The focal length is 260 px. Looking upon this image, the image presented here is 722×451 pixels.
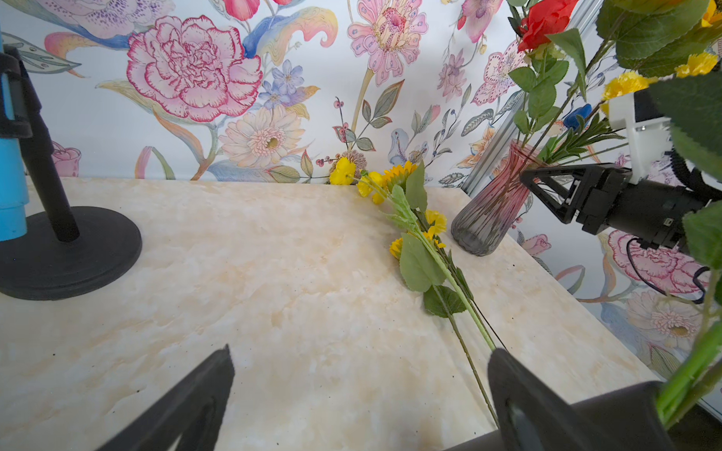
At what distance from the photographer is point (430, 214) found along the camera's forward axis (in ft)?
1.71

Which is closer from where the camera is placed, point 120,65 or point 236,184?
point 120,65

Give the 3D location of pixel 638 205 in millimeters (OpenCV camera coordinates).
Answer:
(279, -19, 261)

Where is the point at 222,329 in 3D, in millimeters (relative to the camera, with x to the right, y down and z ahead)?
(-147, 103, 281)

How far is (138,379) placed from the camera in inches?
9.01

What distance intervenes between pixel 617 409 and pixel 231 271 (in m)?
0.35

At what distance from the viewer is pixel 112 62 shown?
1.011 ft

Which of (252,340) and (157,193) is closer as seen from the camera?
(252,340)

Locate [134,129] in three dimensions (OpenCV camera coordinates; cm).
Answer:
(-31.6, -12.7, 36.1)

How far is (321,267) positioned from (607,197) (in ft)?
1.13

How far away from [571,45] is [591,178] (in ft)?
0.45

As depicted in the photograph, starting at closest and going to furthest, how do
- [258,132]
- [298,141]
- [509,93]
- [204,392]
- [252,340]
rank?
[204,392] → [252,340] → [258,132] → [298,141] → [509,93]

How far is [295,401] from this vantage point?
0.26 meters

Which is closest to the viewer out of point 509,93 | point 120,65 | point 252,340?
point 252,340

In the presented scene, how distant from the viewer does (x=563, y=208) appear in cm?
30.4

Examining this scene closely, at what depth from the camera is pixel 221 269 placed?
32.7 cm

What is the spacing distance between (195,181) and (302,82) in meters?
0.23

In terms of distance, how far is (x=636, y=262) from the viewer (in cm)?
57.0

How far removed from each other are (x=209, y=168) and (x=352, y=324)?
1.122ft

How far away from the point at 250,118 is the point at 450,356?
45.2 centimetres

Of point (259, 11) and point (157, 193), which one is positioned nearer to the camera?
point (259, 11)

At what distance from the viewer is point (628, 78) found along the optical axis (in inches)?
12.09

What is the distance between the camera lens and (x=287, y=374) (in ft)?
0.90
